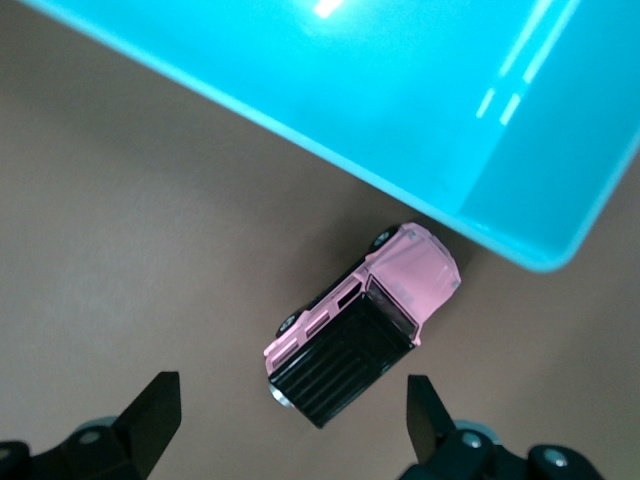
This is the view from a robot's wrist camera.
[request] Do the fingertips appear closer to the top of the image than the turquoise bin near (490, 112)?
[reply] no
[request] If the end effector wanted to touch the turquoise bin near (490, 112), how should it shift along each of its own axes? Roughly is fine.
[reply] right 0.12 meters, up 0.13 meters, forward 0.09 meters
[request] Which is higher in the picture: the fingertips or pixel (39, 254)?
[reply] pixel (39, 254)
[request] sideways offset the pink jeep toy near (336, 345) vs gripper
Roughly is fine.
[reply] right 0.02 meters
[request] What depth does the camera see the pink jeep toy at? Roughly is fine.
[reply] about 0.21 meters
